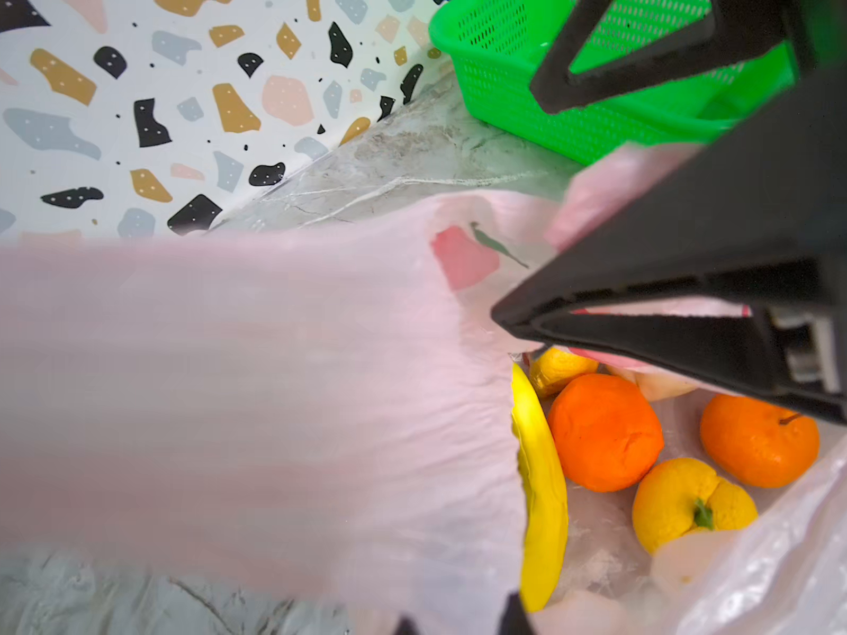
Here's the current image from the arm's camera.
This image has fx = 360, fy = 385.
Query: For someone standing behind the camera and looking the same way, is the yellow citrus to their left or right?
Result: Right
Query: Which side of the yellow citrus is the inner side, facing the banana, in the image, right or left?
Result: Left
